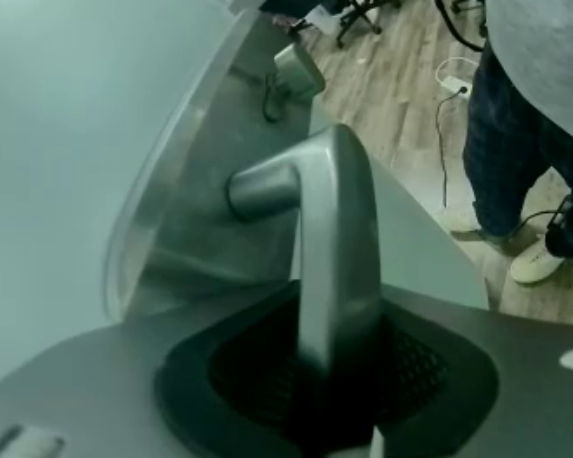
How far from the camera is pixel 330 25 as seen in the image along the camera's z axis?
1870mm

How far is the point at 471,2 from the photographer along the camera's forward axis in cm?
91.2

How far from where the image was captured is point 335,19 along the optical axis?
184.7 cm

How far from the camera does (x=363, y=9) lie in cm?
153.7

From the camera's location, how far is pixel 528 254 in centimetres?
62.5

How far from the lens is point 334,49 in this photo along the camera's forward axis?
1818 mm

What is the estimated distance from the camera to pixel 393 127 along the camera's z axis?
1182 millimetres

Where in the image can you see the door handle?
(334, 221)

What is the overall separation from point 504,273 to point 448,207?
0.322 metres

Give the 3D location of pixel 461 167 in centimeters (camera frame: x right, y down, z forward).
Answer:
(70.4, -21.6, 89.3)

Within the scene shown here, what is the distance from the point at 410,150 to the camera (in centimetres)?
108.3

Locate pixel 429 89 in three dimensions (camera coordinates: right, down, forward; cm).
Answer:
(73.1, -68.1, 106.0)

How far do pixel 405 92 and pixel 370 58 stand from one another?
0.529 metres
